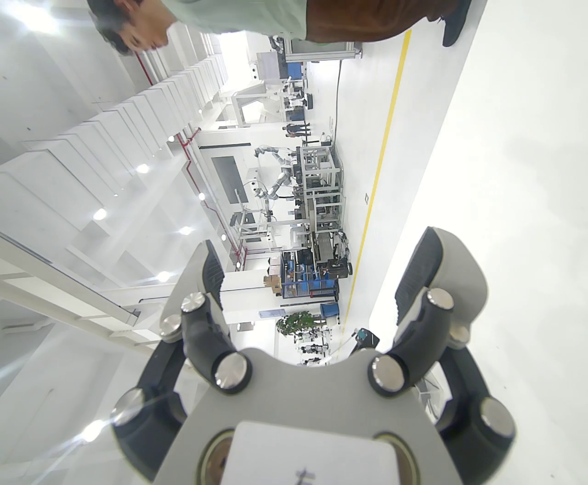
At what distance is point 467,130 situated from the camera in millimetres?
259

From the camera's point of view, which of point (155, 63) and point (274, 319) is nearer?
point (155, 63)

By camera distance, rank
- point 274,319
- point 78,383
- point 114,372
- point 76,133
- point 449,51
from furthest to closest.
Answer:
point 274,319, point 114,372, point 78,383, point 76,133, point 449,51

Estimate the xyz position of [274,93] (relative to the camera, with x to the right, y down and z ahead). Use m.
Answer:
(-1.036, -3.691, 5.647)

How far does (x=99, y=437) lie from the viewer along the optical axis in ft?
11.507

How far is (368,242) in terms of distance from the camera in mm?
2974

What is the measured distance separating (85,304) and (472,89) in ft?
18.528

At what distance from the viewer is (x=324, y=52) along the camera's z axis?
2489mm

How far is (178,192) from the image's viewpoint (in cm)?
558.6

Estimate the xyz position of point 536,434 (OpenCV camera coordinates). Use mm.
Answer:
(231, 214, 206)

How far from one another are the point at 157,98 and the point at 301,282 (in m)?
5.197

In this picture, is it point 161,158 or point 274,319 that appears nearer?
point 161,158

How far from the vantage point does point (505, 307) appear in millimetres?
232

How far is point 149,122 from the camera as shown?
395.0cm

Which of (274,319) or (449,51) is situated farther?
(274,319)

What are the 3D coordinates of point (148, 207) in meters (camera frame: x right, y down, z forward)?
(-3.481, -0.417, 4.348)

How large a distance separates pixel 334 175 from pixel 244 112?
378.1 cm

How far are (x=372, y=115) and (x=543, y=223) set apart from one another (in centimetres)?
260.5

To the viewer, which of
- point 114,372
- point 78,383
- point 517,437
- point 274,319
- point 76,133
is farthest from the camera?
point 274,319

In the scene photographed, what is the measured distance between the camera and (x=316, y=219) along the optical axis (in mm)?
4701

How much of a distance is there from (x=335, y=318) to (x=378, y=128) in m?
5.327

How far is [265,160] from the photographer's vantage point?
19.865 feet

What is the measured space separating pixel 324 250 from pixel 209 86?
5.357 metres
